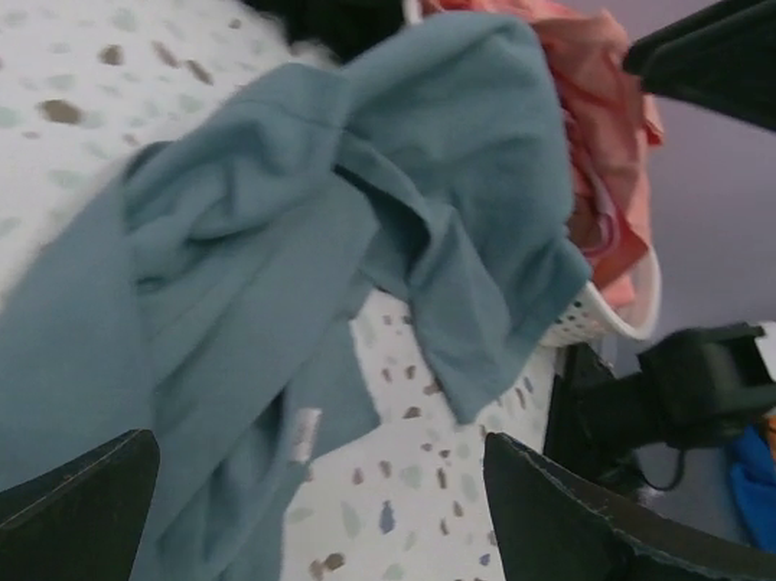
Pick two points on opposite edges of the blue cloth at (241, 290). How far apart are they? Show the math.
True size ≈ 19.9 cm
Opposite edges: (119, 177), (376, 416)
Apparent size = √((376 − 119)² + (416 − 177)²) = 351 px
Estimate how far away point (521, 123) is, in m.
0.39
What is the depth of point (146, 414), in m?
0.22
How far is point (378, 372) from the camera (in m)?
0.37
